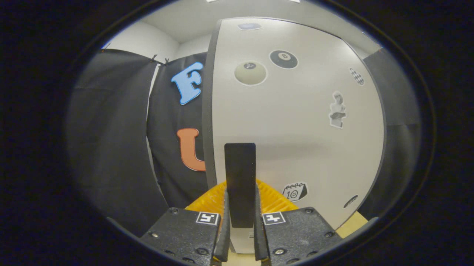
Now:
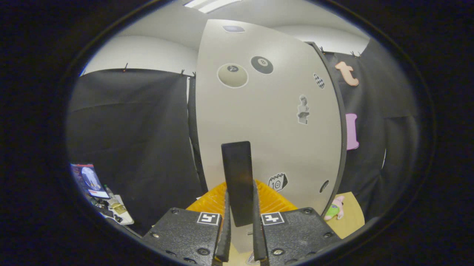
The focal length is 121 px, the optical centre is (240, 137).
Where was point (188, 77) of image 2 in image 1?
[158, 63]
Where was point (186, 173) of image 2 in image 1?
[145, 182]
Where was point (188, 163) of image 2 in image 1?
[146, 170]
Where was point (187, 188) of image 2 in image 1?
[148, 200]
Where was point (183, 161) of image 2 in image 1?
[139, 167]
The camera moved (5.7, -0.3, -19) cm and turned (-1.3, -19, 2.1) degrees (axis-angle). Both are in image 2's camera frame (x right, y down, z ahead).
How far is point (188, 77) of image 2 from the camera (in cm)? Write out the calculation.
Same point in image 1: (158, 63)
Lens distortion: too large to triangulate
Estimated depth ~ 112.1 cm
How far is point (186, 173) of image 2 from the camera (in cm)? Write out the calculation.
Same point in image 1: (145, 182)
Lens distortion: too large to triangulate
Estimated depth ~ 107.3 cm
